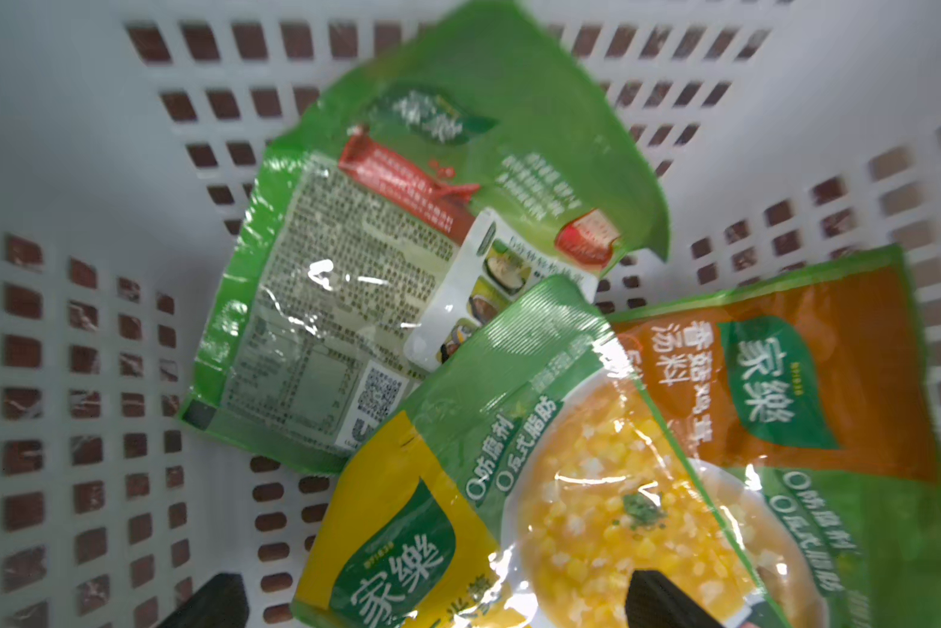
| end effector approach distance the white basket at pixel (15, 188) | 3.1 cm |
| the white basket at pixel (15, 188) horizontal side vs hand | Left |
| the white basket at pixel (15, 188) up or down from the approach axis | Up |
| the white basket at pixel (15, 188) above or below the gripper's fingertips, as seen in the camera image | Above |
